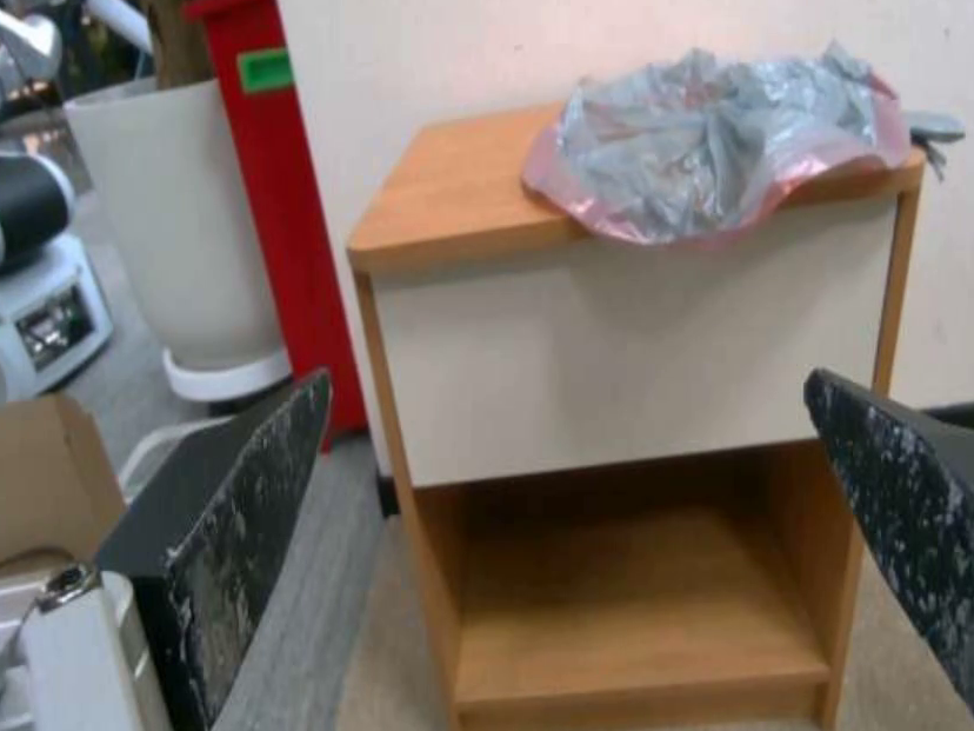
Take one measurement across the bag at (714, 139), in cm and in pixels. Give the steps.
Real size ≈ 25.7 cm
Edge pixels: (541, 194), (886, 86)
Size in the image = sqrt((886 - 541)^2 + (194 - 86)^2) = 362 px
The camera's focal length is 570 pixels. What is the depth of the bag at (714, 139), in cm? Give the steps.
Distance = focal length * real size / size in the image = 570 * 25.7 / 362 = 40.5 cm
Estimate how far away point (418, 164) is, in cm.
54.6
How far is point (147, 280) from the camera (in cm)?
103.9
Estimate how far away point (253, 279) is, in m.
1.065
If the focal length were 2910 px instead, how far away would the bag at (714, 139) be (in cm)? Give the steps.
Distance = focal length * real size / size in the image = 2910 * 25.7 / 362 = 206.6 cm
